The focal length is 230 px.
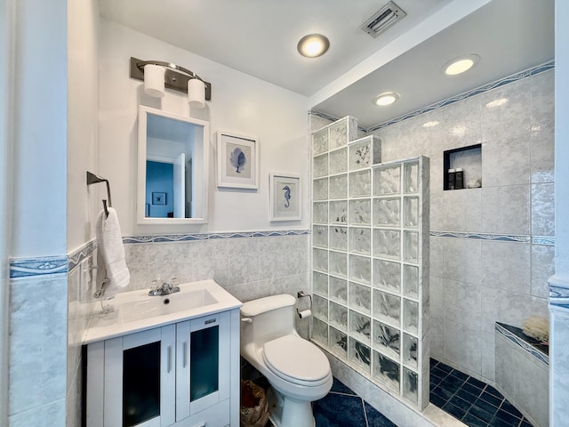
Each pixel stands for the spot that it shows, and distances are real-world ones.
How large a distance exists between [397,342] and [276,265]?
0.97 m

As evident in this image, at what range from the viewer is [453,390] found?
1674mm

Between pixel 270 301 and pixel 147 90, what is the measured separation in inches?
60.7

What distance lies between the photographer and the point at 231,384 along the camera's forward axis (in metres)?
1.18

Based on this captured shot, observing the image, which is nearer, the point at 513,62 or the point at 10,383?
the point at 10,383

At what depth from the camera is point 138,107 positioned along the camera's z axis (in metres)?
1.35

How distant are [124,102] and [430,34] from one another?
1750 mm

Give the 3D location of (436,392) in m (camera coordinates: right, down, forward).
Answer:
(1.10, 1.29, 1.66)

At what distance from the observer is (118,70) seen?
1311 millimetres

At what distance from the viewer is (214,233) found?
1.60m

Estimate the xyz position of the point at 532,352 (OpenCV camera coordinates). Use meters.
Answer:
(1.51, 0.84, 1.39)

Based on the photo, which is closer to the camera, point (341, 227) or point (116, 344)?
point (116, 344)

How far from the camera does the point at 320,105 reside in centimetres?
203

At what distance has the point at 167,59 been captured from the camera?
4.81 feet

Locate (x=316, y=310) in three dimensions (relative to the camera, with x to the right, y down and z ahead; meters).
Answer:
(0.29, 0.86, 2.03)

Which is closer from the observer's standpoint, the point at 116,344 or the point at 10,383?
the point at 10,383

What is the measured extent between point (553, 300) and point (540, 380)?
4.42 ft

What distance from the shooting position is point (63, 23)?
0.62 m

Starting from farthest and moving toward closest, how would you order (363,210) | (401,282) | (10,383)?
(363,210) → (401,282) → (10,383)

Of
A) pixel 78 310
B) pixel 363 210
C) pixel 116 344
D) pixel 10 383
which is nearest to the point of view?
pixel 10 383

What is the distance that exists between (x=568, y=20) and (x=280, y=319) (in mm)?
1823

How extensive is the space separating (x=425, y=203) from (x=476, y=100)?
3.82 feet

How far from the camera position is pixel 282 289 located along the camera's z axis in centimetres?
191
